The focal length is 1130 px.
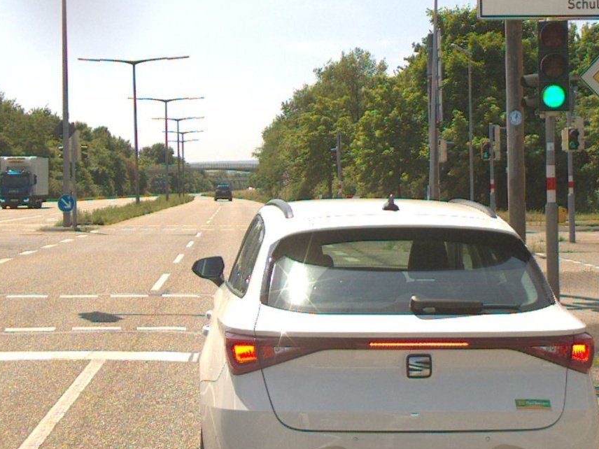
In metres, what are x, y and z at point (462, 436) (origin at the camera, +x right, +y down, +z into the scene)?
(0.60, 0.75, 4.21)

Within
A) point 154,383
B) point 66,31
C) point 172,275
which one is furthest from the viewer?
point 66,31

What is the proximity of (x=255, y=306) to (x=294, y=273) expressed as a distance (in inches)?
8.2

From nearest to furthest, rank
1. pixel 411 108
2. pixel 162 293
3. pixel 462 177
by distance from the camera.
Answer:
pixel 162 293 < pixel 462 177 < pixel 411 108

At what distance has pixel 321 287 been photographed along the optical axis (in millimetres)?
4272

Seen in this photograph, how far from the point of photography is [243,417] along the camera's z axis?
4314 mm

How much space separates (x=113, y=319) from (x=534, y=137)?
47.3 metres

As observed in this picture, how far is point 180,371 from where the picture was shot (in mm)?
9323

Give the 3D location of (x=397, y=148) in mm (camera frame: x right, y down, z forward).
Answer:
(5548, -4103, 63945)

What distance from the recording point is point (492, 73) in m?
62.0

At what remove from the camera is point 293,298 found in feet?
14.4

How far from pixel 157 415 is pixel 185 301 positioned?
7.60m

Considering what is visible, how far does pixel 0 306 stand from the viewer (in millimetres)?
14325

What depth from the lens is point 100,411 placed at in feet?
25.1

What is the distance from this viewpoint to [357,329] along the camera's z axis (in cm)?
429

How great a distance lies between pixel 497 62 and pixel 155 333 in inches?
2011

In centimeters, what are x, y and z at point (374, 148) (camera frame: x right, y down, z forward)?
(426, -411, 6420)

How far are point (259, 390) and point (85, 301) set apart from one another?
11.0m

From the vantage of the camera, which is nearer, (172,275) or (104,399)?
(104,399)

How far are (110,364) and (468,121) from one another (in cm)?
4164

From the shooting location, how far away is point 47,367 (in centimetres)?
947

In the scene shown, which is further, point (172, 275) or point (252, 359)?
point (172, 275)

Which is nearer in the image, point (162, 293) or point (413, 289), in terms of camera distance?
point (413, 289)
